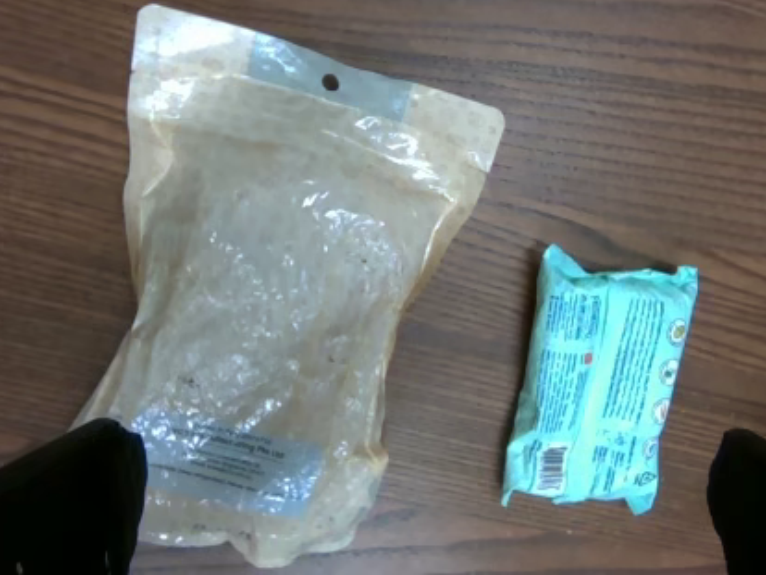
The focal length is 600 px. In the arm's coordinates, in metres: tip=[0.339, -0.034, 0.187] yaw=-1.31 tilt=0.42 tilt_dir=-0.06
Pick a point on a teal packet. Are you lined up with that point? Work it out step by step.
Teal packet: at (613, 315)
Where the gripper would land: (362, 302)
Error right in the image ≈ 0.114 m
Error up in the image ≈ -0.008 m
Image right, in the arm's axes = (cos(yaw), sin(yaw)) = (cos(-1.31), sin(-1.31)) = (0.258, -0.966)
Image up, in the arm's axes = (-sin(yaw), cos(yaw)) = (0.966, 0.258)
Move = error right × image right + error up × image up = 0.114 × (0.258, -0.966) + (-0.008) × (0.966, 0.258) = (0.022, -0.112) m
Goal = tip + move = (0.339, -0.034) + (0.022, -0.112) = (0.361, -0.146) m
Distance to move = √(0.022² + (-0.112)²) = 0.114 m
Lined up (within 0.02 m)? 0.114 ≥ 0.02, so no
